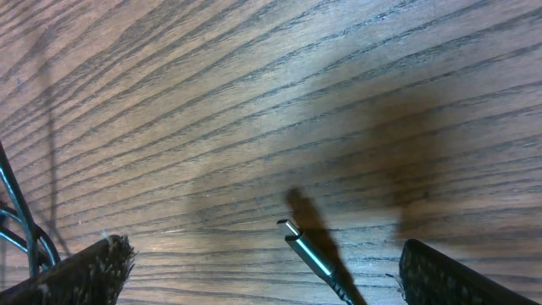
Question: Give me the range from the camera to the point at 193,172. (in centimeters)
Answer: The depth is 13.0 cm.

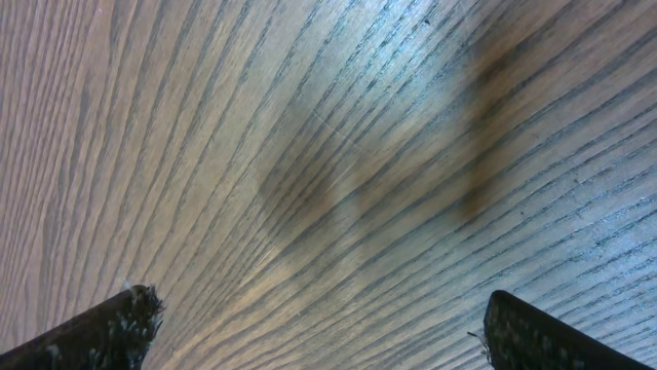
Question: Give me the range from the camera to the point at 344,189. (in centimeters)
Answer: The depth is 13.1 cm.

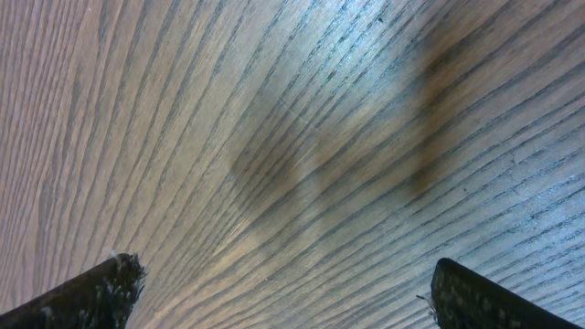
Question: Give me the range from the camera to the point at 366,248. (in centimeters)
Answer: The depth is 13.6 cm.

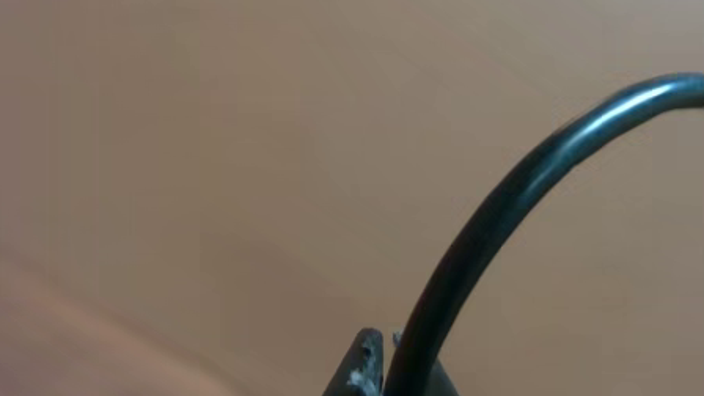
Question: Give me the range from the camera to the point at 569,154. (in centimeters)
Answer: The depth is 7.3 cm.

